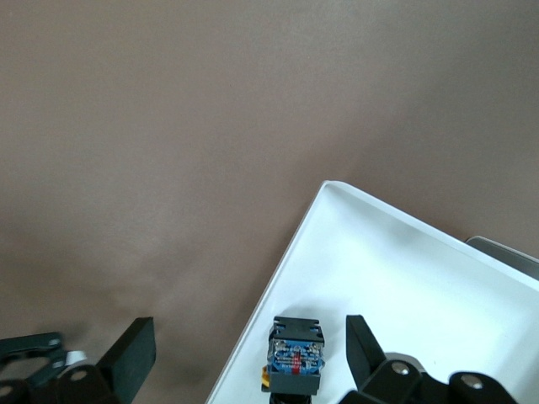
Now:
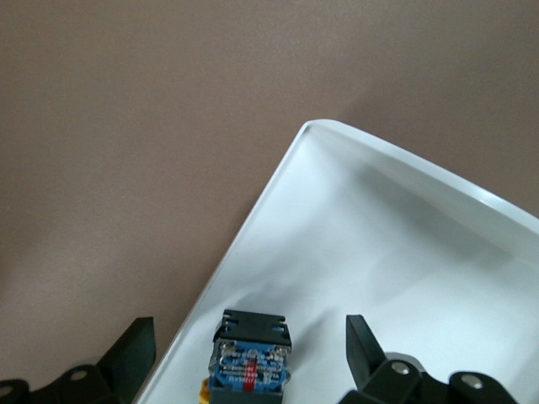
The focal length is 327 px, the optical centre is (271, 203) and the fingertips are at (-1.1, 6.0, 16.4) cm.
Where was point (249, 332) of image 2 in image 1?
[293, 333]
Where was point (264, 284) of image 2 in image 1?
[302, 296]
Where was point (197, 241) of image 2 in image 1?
[247, 258]
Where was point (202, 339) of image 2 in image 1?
[260, 337]
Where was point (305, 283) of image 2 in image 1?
[332, 295]
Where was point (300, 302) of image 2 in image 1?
[329, 309]
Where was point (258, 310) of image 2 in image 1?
[299, 316]
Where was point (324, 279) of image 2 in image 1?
[346, 292]
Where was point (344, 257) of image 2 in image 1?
[360, 275]
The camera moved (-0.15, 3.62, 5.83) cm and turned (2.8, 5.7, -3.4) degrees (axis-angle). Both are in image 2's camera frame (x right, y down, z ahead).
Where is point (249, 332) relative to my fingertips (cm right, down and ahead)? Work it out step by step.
In image 1: (293, 333)
Lens distortion: small
With the camera's turn undone = (293, 333) rotated by (-2.8, -5.7, 3.4) degrees = (252, 352)
Disparity in y = 352 − 332 = 20 px
Pixels from centre = 352 − 203 = 149 px
Depth = (focal length × move down − pixels from centre × move ahead) / disparity = (327 × 3.62 − 149 × 5.83) / 20 = (1183.74 − 868.67) / 20 = 315.07 / 20 = 15.8 cm
Right of the camera = (x − centre x) × depth / focal length = (249 − 271) × 15.8 / 327 = -1.1 cm
Down from the camera = (y − centre y) × depth / focal length = (332 − 203) × 15.8 / 327 = 6.2 cm
From the fingertips = (right, down, depth) − fingertips = (-1.1, 6.2, 15.8) − (-1.1, 6.0, 16.4) = (0.0, 0.2, -0.6) cm
If I closed now, would that point be between the fingertips? yes
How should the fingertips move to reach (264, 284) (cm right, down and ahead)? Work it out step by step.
In image 1: (302, 296)
Lens distortion: small
With the camera's turn undone = (302, 296) rotated by (-2.8, -5.7, 3.4) degrees = (264, 314)
Disparity in y = 314 − 284 = 30 px
Pixels from centre = 314 − 203 = 111 px
Depth = (focal length × move down − pixels from centre × move ahead) / disparity = (327 × 3.62 − 111 × 5.83) / 30 = (1183.74 − 647.13) / 30 = 536.61 / 30 = 17.9 cm
Right of the camera = (x − centre x) × depth / focal length = (264 − 271) × 17.9 / 327 = -0.4 cm
Down from the camera = (y − centre y) × depth / focal length = (284 − 203) × 17.9 / 327 = 4.4 cm
From the fingertips = (right, down, depth) − fingertips = (-0.4, 4.4, 17.9) − (-1.1, 6.0, 16.4) = (0.7, -1.6, 1.5) cm
If I closed now, would that point be between the fingertips? no
